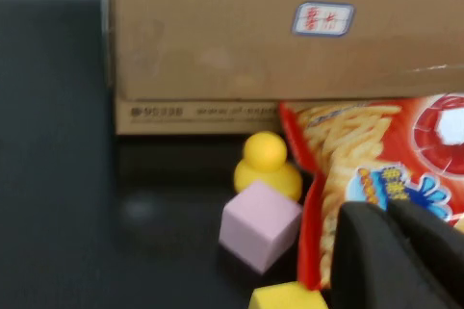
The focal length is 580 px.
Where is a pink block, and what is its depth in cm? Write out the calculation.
Location: (260, 220)
Endpoints: (237, 255), (281, 194)
Size in the image = √((281 - 237)² + (255 - 194)²) = 75 px
Actual size ≈ 4.9 cm
Distance = focal length × actual size / size in the image = 580 × 4.9 / 75 = 37.9 cm
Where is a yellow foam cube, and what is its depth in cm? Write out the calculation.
Location: (288, 300)
Endpoints: (250, 300), (323, 300)
Size in the image = 323 - 250 = 73 px
Actual size ≈ 3.9 cm
Distance = focal length × actual size / size in the image = 580 × 3.9 / 73 = 31.0 cm
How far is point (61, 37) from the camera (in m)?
0.580
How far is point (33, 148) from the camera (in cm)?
45.2
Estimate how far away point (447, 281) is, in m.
0.087
